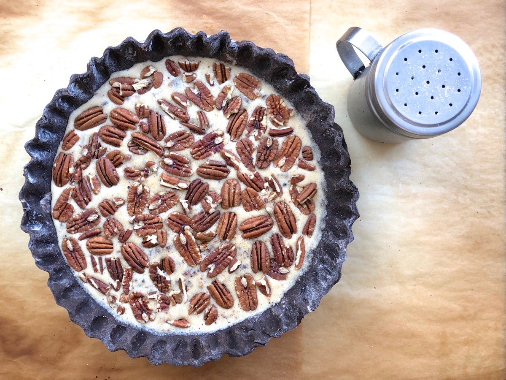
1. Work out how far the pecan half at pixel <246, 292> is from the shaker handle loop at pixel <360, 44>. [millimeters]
200 millimeters
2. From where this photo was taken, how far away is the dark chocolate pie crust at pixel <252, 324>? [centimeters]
39.2 centimeters
